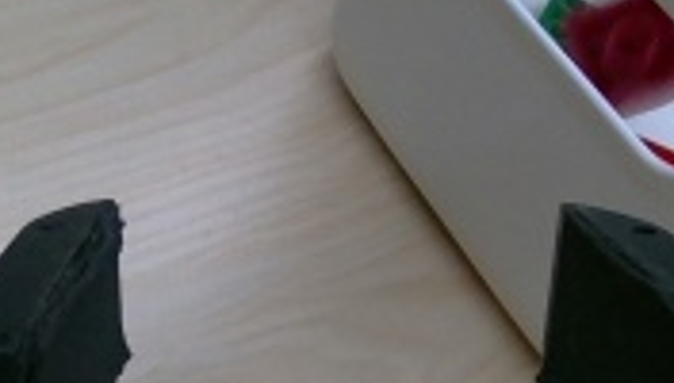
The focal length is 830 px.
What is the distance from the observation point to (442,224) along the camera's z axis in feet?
0.860

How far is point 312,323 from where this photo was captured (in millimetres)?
232

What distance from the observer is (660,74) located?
0.911 feet

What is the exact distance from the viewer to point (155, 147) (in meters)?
0.249

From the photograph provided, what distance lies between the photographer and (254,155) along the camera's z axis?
25.8 centimetres

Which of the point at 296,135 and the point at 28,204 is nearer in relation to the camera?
the point at 28,204

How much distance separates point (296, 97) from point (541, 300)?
0.104m

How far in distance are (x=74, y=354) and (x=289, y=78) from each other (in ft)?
0.675

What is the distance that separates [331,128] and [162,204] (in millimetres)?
63

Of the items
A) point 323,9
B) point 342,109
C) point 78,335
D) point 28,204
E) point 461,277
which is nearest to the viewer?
point 78,335

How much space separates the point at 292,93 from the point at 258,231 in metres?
0.055

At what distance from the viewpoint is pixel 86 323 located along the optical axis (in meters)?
0.084

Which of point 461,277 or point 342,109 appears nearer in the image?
point 461,277

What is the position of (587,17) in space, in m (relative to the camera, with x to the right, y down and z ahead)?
(0.083, -0.058, 0.289)

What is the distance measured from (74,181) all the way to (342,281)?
0.272ft

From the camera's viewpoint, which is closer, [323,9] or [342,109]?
[342,109]

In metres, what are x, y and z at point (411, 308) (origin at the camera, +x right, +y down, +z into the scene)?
(0.021, 0.034, 0.243)

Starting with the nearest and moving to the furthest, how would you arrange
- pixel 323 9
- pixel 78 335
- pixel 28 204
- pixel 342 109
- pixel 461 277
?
pixel 78 335, pixel 28 204, pixel 461 277, pixel 342 109, pixel 323 9

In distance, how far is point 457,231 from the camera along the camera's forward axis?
0.799 ft

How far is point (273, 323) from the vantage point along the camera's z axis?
0.229 m

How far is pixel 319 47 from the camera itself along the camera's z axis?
290 mm

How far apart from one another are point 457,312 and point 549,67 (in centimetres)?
8.6

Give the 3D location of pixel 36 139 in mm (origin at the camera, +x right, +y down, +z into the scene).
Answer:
(-89, -15, 240)
